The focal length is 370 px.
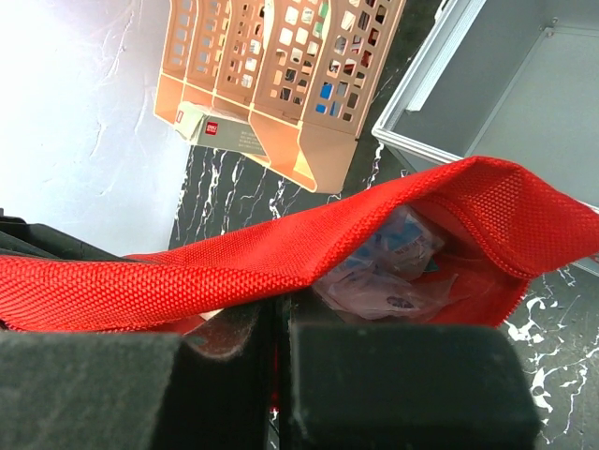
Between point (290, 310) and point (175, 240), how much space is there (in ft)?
2.194

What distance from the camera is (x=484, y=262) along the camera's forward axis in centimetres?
13.7

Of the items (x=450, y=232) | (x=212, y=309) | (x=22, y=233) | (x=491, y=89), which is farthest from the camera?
(x=491, y=89)

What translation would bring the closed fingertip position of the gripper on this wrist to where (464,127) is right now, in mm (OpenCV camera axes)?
(124, -87, 109)

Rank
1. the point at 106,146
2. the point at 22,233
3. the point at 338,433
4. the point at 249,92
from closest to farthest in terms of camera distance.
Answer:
1. the point at 338,433
2. the point at 22,233
3. the point at 249,92
4. the point at 106,146

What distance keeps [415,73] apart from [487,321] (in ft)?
0.447

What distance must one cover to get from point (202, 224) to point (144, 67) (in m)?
0.267

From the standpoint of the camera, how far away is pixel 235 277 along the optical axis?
9.1 centimetres

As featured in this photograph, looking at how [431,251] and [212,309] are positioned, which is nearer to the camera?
[212,309]

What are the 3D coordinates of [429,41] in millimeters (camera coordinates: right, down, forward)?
(69, -100, 197)

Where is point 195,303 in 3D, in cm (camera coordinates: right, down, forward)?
(-2.6, 1.8, 9.0)

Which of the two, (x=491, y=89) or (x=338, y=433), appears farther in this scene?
(x=491, y=89)

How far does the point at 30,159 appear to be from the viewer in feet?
1.795

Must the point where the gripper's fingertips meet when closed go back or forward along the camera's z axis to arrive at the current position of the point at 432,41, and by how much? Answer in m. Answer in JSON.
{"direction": "forward", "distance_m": 0.049}

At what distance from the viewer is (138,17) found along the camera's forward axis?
543 mm

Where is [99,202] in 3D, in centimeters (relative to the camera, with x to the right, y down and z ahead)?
(-35.3, -4.5, 64.4)

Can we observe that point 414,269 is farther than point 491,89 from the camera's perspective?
No

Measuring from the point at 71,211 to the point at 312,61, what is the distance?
0.478 m

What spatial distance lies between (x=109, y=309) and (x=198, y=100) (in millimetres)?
471

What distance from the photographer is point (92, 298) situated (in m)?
0.092

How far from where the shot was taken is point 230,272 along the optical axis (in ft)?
0.301

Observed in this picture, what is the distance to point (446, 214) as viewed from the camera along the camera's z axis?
12.9 centimetres

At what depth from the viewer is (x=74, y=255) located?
0.161 metres

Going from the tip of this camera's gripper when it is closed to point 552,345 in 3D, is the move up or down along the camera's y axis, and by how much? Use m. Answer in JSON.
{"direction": "down", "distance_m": 0.073}

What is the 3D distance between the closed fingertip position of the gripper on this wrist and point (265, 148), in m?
0.302

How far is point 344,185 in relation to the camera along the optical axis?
16.49 inches

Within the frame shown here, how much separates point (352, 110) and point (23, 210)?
1.755 ft
